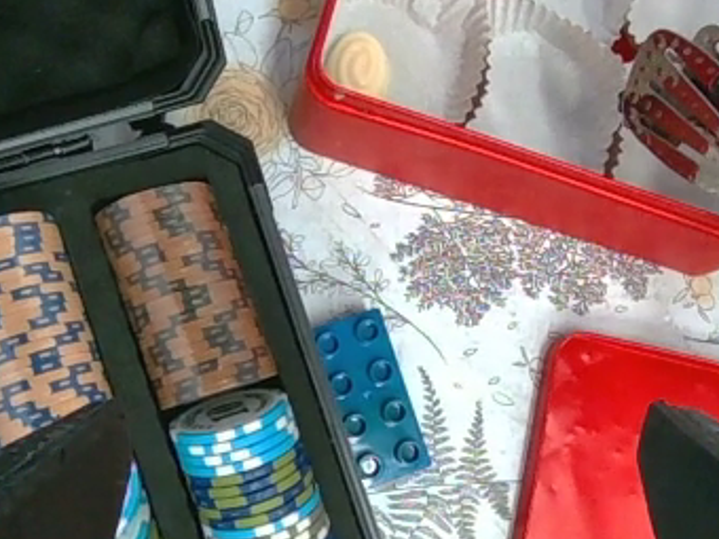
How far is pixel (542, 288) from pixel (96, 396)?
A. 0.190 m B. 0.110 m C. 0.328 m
A
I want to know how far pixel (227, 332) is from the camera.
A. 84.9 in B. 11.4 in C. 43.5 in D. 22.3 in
B
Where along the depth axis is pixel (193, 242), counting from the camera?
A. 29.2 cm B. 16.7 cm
A
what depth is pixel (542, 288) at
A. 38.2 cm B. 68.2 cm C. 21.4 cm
A
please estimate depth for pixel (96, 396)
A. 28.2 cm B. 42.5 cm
A
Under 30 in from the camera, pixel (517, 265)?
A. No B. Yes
B
